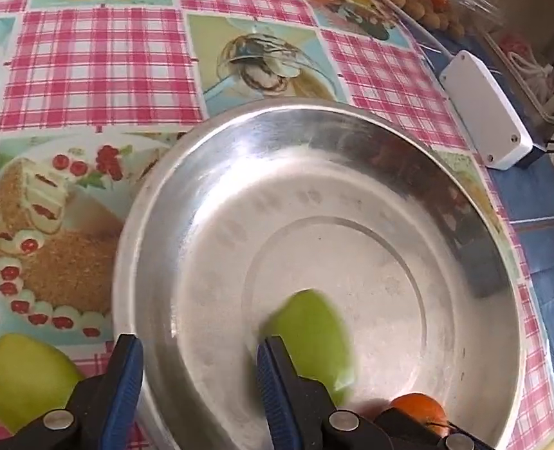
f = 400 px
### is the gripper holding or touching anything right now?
not clear from this view

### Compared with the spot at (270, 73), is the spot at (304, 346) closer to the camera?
yes

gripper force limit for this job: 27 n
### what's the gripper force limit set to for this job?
the gripper force limit is set to 27 n.

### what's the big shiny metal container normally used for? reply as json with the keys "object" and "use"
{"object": "metal bowl", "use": "holding or mixing food"}

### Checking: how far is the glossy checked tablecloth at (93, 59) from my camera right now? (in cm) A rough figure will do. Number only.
22

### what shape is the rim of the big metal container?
round

